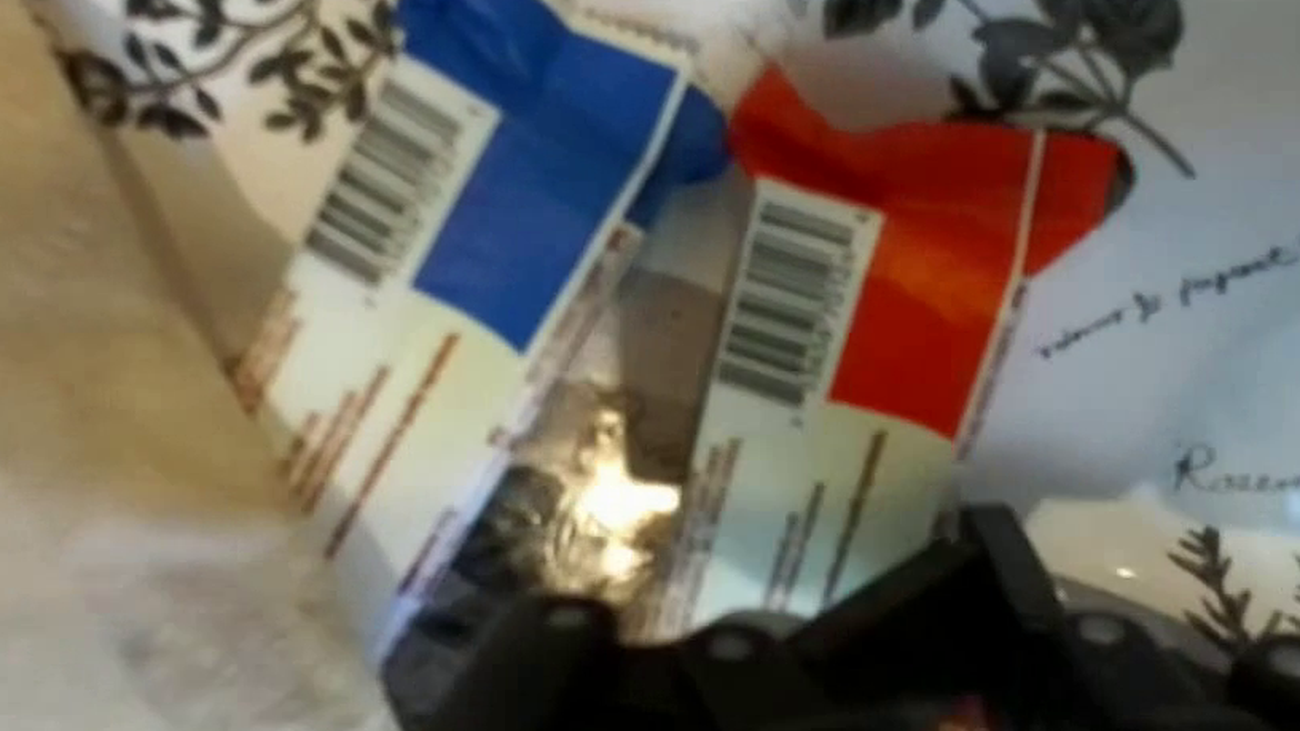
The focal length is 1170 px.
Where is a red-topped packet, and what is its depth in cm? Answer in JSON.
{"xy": [913, 214], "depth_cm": 15.0}
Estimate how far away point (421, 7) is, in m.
0.146
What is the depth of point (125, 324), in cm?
14.5
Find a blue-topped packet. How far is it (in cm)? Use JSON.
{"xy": [537, 131], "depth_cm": 14.9}
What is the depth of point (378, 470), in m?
0.159
